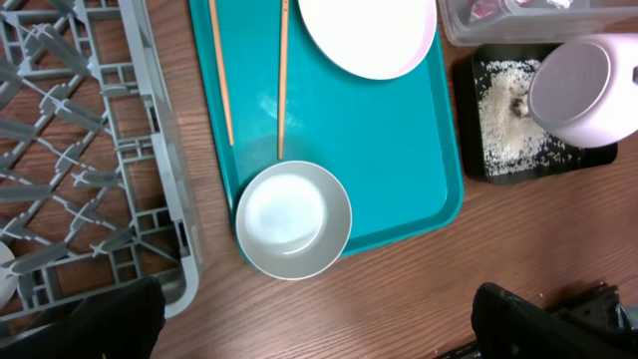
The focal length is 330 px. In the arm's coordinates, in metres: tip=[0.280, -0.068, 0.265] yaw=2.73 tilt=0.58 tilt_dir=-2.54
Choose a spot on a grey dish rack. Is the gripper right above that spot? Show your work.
Grey dish rack: at (23, 188)
Where the gripper would land: (239, 220)
Offset right in the picture ≈ -0.167 m
Offset up in the picture ≈ 0.028 m
Picture right, in the arm's axes = (cos(yaw), sin(yaw)) = (cos(2.73), sin(2.73)) = (-0.916, 0.400)
Picture up, in the arm's axes = (-sin(yaw), cos(yaw)) = (-0.400, -0.916)
Move = offset right × picture right + offset up × picture up = -0.167 × (-0.916, 0.400) + 0.028 × (-0.400, -0.916) = (0.142, -0.092) m
Target = tip + move = (0.280, -0.068) + (0.142, -0.092) = (0.422, -0.160) m
Length of the move = √(0.142² + (-0.092)²) = 0.169 m
Lined up (within 0.02 m)? 0.169 ≥ 0.02, so no
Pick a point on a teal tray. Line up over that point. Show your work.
Teal tray: at (371, 128)
Where the gripper would land: (239, 220)
Offset right in the picture ≈ 0.162 m
Offset up in the picture ≈ 0.108 m
Picture right, in the arm's axes = (cos(yaw), sin(yaw)) = (cos(2.73), sin(2.73)) = (-0.916, 0.400)
Picture up, in the arm's axes = (-sin(yaw), cos(yaw)) = (-0.400, -0.916)
Move = offset right × picture right + offset up × picture up = 0.162 × (-0.916, 0.400) + 0.108 × (-0.400, -0.916) = (-0.192, -0.034) m
Target = tip + move = (0.280, -0.068) + (-0.192, -0.034) = (0.088, -0.102) m
Length of the move = √((-0.192)² + (-0.034)²) = 0.195 m
Lined up before moving (within 0.02 m)? 0.195 ≥ 0.02, so no
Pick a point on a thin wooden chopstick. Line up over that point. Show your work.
Thin wooden chopstick: at (222, 88)
Where the gripper would land: (239, 220)
Offset right in the picture ≈ -0.017 m
Offset up in the picture ≈ 0.137 m
Picture right, in the arm's axes = (cos(yaw), sin(yaw)) = (cos(2.73), sin(2.73)) = (-0.916, 0.400)
Picture up, in the arm's axes = (-sin(yaw), cos(yaw)) = (-0.400, -0.916)
Move = offset right × picture right + offset up × picture up = -0.017 × (-0.916, 0.400) + 0.137 × (-0.400, -0.916) = (-0.039, -0.132) m
Target = tip + move = (0.280, -0.068) + (-0.039, -0.132) = (0.241, -0.200) m
Length of the move = √((-0.039)² + (-0.132)²) = 0.138 m
Lined up before moving (within 0.02 m)? 0.138 ≥ 0.02, so no
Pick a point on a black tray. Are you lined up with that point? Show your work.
Black tray: at (471, 75)
Where the gripper would land: (239, 220)
Offset right in the picture ≈ 0.292 m
Offset up in the picture ≈ 0.182 m
Picture right, in the arm's axes = (cos(yaw), sin(yaw)) = (cos(2.73), sin(2.73)) = (-0.916, 0.400)
Picture up, in the arm's axes = (-sin(yaw), cos(yaw)) = (-0.400, -0.916)
Move = offset right × picture right + offset up × picture up = 0.292 × (-0.916, 0.400) + 0.182 × (-0.400, -0.916) = (-0.340, -0.050) m
Target = tip + move = (0.280, -0.068) + (-0.340, -0.050) = (-0.060, -0.118) m
Length of the move = √((-0.340)² + (-0.050)²) = 0.344 m
Lined up (within 0.02 m)? 0.344 ≥ 0.02, so no
